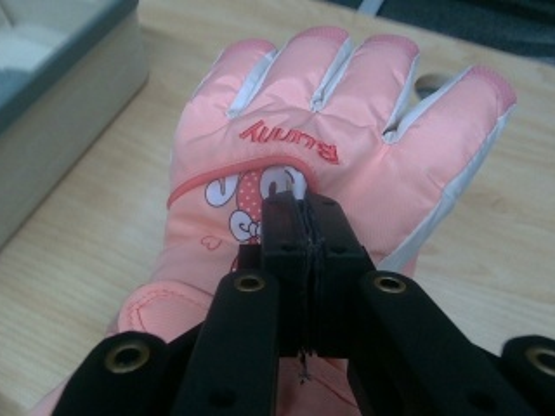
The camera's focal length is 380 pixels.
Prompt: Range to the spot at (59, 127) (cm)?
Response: I'd estimate 25.1 cm.

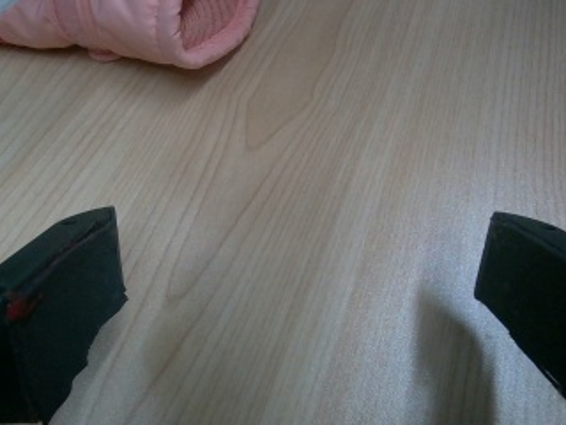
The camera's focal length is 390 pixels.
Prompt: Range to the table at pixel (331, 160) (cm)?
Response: I'd estimate 13.4 cm.

